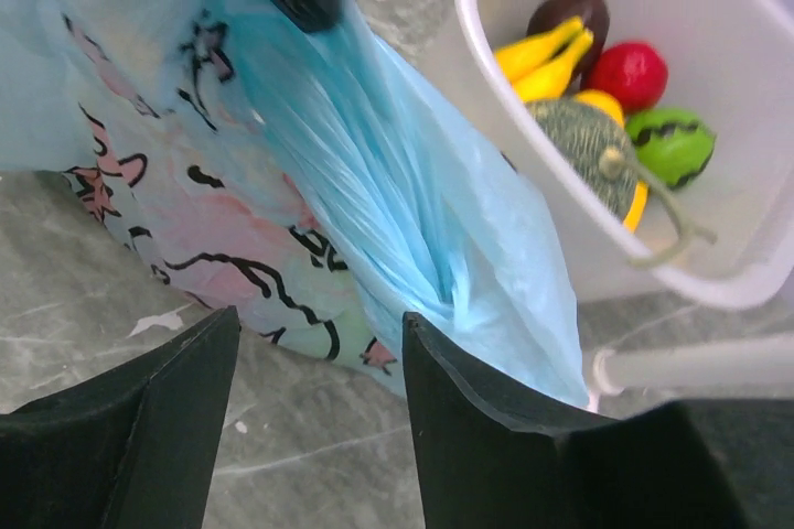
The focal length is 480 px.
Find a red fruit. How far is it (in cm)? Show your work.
Location: (626, 76)
Edge pixels: (600, 56), (662, 93)
Size in the image = sqrt((662 - 600)^2 + (93 - 56)^2) = 72 px
Real size: about 6.7 cm
Depth = focal length * real size / size in the image = 480 * 6.7 / 72 = 44.7 cm
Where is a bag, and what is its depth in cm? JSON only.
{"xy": [263, 154], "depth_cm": 16.6}
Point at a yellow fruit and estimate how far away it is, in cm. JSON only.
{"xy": [523, 55], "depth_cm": 42.6}
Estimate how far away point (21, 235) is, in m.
0.287
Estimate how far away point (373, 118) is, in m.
0.147
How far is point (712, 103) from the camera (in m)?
0.446
